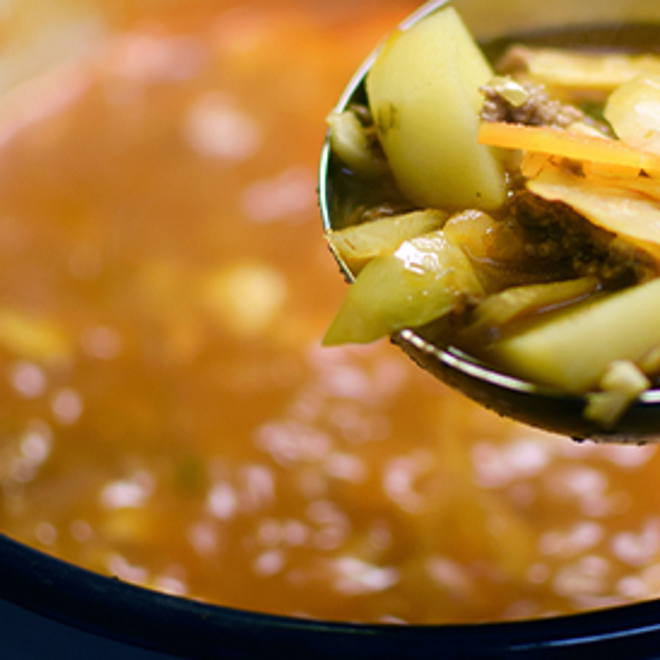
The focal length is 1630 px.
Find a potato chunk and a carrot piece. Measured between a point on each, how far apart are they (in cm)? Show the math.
Potato chunk: at (437, 116), depth ≈ 23.1 cm
Carrot piece: at (579, 148), depth ≈ 22.2 cm
Difference across the image ≈ 2.0 cm
Depth difference = 23.1 - 22.2 = 0.9 cm
Total distance = sqrt(difference across the image^2 + depth difference^2) = sqrt(2.0^2 + 0.9^2) = 2.2 cm
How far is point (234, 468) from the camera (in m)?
0.296
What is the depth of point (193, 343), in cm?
31.9
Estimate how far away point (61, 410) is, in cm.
30.7
